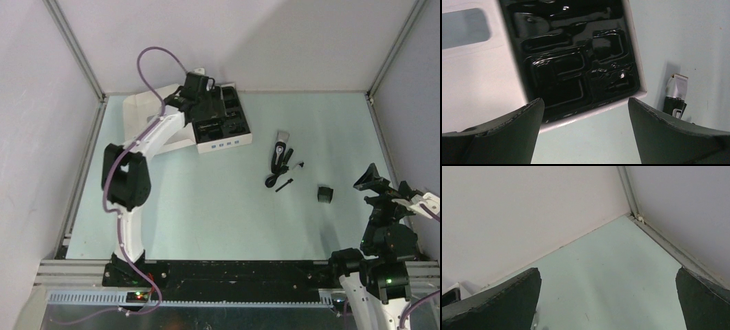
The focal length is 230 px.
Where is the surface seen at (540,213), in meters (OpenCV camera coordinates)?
(-0.137, -0.105, 0.729)

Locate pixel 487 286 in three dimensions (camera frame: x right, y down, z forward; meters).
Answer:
(-0.312, 0.121, 0.781)

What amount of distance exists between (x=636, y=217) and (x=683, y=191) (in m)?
0.306

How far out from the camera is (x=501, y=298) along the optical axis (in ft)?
0.332

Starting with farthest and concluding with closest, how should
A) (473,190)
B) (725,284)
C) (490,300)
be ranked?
(473,190), (725,284), (490,300)

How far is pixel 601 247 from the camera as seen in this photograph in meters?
0.692

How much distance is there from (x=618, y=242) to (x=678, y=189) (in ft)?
0.786

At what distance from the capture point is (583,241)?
2.479 ft

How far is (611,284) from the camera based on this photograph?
1.838ft

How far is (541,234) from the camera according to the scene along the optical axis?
76.1 cm

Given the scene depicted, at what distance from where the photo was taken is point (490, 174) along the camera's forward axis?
0.646m

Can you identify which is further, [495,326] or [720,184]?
[720,184]

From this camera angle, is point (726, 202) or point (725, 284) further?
point (725, 284)

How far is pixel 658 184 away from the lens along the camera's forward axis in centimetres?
57.8

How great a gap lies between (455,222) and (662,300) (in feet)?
1.912

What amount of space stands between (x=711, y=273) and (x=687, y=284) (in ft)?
1.421

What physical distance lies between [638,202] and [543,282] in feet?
1.280

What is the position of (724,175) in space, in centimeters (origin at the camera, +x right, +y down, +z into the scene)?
(22.1, -11.5, 35.1)

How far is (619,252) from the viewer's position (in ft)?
2.096

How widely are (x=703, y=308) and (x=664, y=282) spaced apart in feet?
1.366

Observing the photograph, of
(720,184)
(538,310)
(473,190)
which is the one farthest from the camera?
(473,190)

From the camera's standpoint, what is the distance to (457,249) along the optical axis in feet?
2.334
